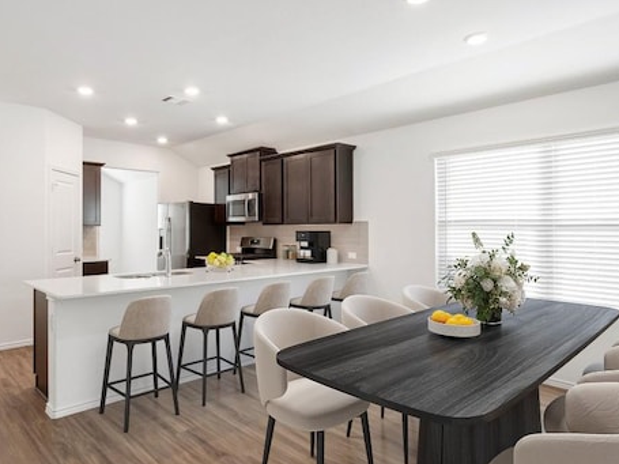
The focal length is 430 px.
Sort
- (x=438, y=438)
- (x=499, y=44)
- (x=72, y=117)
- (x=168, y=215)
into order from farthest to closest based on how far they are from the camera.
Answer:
(x=168, y=215)
(x=72, y=117)
(x=499, y=44)
(x=438, y=438)

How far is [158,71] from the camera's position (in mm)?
3610

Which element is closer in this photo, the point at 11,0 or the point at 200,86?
the point at 11,0

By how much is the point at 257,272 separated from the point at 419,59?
2459mm

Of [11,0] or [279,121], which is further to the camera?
[279,121]

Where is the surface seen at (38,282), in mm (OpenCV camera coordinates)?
(-2251, 418, 3415)

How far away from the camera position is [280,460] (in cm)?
256

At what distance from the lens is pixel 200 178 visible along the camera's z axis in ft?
25.2

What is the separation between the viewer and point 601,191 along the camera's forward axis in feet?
12.5

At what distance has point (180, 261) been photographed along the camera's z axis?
6719 millimetres

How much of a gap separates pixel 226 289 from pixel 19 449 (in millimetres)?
1657

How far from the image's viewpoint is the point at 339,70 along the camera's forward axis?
12.1ft

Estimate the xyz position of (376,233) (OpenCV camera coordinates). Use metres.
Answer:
(0.80, 0.01, 5.33)

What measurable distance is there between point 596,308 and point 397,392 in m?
2.21

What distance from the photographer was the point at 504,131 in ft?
14.1

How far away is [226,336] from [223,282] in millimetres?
744

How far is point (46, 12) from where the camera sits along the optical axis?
254 centimetres

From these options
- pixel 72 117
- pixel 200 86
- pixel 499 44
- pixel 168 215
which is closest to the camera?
pixel 499 44

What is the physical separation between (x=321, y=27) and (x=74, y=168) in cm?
397

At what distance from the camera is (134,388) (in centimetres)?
349

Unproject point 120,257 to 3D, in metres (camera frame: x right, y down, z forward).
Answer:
(-3.90, 0.53, 8.56)

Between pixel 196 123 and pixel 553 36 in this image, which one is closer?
pixel 553 36

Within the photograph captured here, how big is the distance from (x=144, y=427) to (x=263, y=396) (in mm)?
1321
